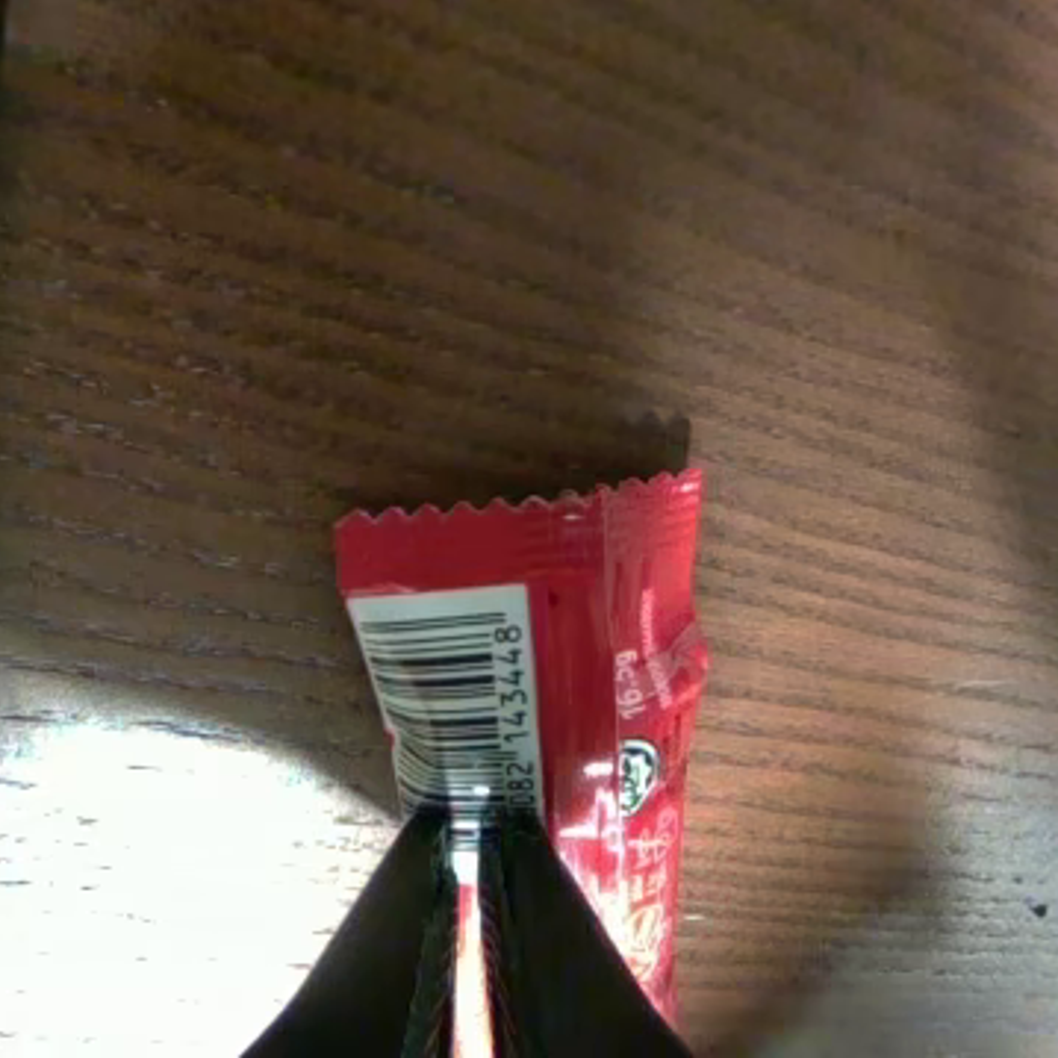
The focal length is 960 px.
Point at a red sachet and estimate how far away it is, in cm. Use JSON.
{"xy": [523, 614], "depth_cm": 8.4}
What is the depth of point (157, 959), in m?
0.101
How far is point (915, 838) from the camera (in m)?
0.125
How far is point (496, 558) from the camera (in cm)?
8.3
